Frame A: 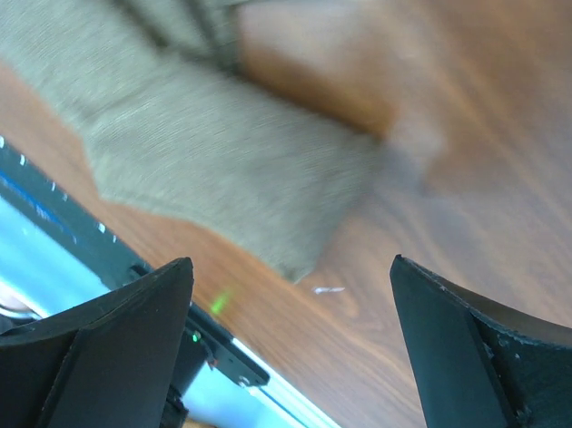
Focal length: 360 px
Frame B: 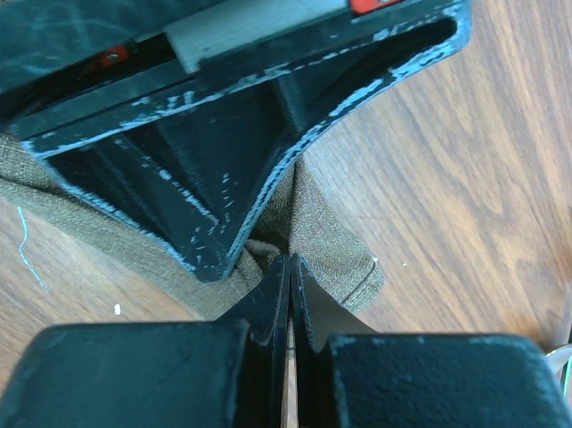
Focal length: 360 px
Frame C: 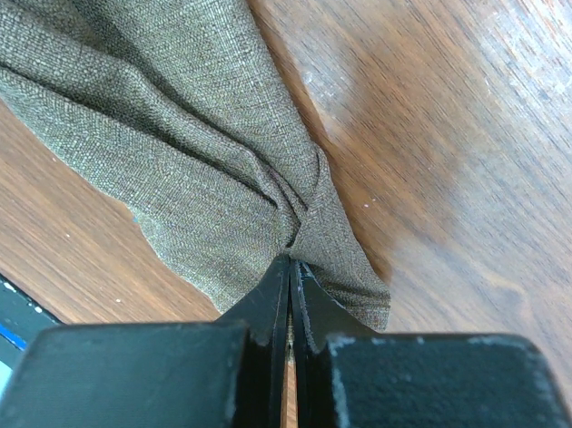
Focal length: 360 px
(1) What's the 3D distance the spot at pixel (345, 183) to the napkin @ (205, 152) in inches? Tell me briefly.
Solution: My estimate is 2.0 in.
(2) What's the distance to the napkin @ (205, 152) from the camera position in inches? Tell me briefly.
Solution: I'd say 5.0 in.
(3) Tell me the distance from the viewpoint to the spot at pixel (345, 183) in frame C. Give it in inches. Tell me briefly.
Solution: Estimated at 5.2 in.
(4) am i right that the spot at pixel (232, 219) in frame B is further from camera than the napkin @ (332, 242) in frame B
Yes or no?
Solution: no
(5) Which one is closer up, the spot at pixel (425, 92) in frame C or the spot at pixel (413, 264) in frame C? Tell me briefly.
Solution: Pretty sure it's the spot at pixel (425, 92) in frame C.
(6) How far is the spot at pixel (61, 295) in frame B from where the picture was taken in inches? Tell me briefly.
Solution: The spot at pixel (61, 295) in frame B sits about 6.9 in away.
